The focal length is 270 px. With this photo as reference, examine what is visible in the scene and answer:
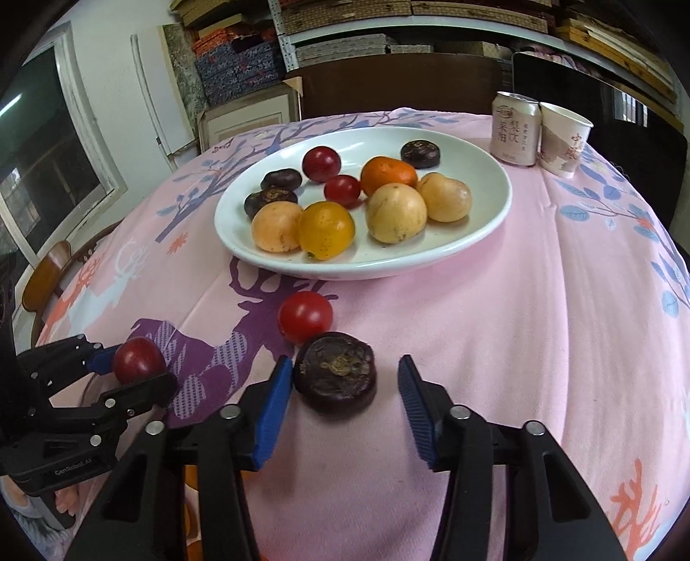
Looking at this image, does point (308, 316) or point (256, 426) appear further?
point (308, 316)

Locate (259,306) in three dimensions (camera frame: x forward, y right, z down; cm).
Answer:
(17.3, -5.9, 0.8)

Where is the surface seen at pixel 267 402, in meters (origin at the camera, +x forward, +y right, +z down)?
(0.084, -0.028, 0.037)

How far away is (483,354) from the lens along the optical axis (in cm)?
12.6

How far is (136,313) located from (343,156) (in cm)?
29.0

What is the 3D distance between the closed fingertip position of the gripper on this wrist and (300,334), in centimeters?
3.0

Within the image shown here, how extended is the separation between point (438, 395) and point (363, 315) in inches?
3.06

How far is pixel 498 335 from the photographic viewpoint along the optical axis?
0.13m

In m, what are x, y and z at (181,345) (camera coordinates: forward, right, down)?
(0.164, -0.120, 0.037)

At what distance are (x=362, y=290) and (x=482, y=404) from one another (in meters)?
0.10

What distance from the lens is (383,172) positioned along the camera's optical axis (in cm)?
18.2

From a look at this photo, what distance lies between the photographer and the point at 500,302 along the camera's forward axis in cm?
14.3

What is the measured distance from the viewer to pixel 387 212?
0.16 meters

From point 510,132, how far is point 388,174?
19.8cm

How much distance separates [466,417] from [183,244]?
11.82 inches

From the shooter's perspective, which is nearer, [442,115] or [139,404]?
[139,404]

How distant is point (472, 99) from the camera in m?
0.73

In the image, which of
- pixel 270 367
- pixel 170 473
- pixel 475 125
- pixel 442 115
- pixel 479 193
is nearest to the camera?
pixel 170 473

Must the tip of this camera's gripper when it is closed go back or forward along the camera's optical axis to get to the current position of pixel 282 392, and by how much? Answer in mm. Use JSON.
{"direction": "back", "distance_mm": 29}

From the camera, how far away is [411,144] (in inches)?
9.62

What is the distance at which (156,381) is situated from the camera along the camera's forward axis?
0.12m

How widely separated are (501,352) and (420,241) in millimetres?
92

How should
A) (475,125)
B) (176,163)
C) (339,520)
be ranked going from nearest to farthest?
(339,520) → (475,125) → (176,163)

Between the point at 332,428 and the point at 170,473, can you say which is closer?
the point at 170,473

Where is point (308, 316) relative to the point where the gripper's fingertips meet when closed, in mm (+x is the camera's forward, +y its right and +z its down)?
(3, -21, -26)

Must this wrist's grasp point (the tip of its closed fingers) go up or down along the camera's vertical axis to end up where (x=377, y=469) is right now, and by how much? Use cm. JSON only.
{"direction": "down", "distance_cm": 4.2}

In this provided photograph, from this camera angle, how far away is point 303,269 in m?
0.14
